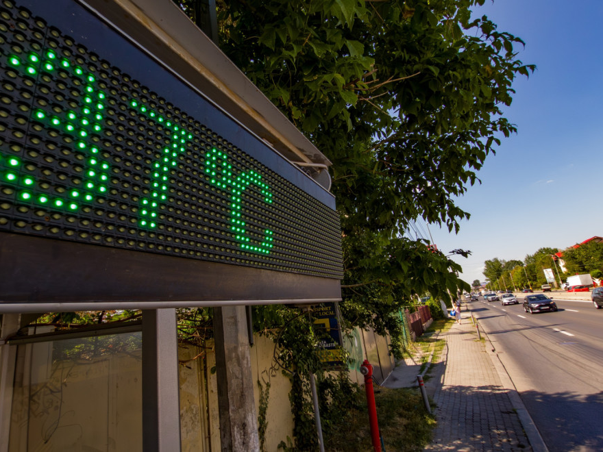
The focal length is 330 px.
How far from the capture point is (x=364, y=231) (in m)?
7.07

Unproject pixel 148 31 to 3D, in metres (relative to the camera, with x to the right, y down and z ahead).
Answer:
(-0.61, -0.78, 1.31)

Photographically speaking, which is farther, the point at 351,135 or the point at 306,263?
the point at 351,135

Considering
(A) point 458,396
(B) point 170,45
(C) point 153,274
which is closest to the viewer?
(C) point 153,274

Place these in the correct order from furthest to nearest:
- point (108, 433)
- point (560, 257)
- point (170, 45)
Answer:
point (560, 257), point (108, 433), point (170, 45)

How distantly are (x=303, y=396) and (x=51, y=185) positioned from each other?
6.49m

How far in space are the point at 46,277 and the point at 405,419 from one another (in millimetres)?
8238

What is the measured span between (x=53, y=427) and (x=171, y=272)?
2.71 m

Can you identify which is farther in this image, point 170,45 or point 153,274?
point 170,45

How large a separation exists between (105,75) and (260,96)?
102 cm

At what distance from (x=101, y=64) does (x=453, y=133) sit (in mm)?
4882

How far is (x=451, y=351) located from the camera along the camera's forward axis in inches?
616

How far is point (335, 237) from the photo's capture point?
9.00ft

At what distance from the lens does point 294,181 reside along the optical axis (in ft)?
7.13

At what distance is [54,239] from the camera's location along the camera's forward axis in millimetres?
793

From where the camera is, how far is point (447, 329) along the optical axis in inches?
1026

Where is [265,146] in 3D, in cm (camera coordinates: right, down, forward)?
(-20, -45, 187)

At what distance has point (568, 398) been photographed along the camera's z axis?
7666 millimetres

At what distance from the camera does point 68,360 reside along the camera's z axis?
283 centimetres

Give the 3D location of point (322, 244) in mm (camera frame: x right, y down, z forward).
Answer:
(154, 138, 2432)

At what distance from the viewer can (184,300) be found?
1.11m

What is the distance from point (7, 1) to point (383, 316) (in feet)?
32.5

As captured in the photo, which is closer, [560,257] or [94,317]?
[94,317]
